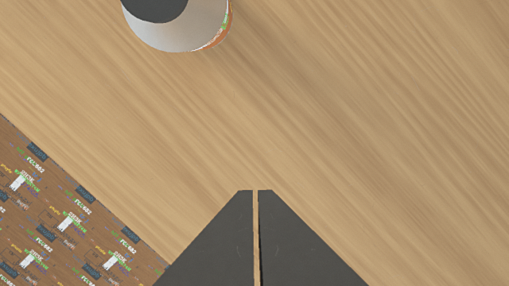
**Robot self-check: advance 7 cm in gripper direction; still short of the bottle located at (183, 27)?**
Yes.

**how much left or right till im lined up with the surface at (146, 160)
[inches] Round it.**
4 in left.

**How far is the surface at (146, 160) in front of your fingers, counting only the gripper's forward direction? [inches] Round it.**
About 9 in.

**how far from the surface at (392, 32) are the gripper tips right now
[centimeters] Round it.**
About 28 cm.

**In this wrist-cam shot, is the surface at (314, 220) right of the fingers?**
Yes.

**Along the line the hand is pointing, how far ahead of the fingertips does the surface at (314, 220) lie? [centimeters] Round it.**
About 24 cm.

